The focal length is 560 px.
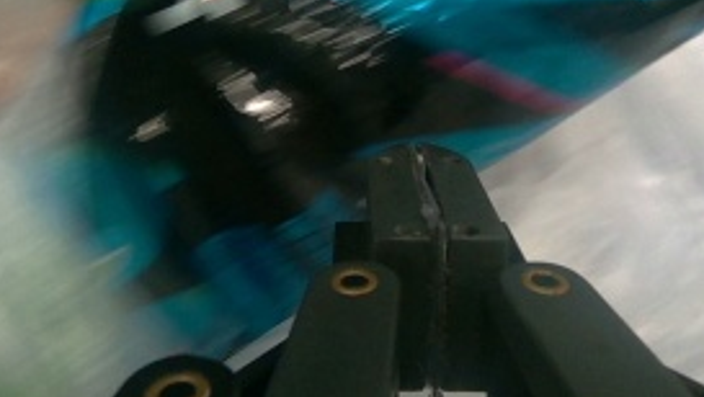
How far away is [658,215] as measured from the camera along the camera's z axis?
0.505ft

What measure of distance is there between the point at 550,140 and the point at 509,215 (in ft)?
0.09

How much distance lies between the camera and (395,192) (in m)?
0.09

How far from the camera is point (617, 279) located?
15.1 cm

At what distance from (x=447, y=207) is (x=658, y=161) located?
0.10 meters

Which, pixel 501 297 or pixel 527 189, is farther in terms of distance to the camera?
pixel 527 189

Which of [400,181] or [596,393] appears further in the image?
[400,181]

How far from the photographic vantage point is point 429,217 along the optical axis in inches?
3.30

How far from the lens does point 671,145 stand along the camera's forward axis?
0.16 m

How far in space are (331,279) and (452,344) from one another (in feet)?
0.07

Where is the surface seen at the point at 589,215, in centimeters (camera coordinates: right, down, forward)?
(6.7, 0.5, 15.7)

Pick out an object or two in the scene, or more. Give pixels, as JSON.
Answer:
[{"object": "plastic bag", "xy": [1, 238]}, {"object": "chip bag", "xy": [437, 6]}]

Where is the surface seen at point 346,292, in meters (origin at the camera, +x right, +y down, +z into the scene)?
(-0.001, 0.012, 0.071)

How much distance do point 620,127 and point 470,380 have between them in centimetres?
11.4

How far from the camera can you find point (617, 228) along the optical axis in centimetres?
15.5

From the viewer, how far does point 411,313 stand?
81 mm

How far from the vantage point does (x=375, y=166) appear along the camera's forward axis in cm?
10.0
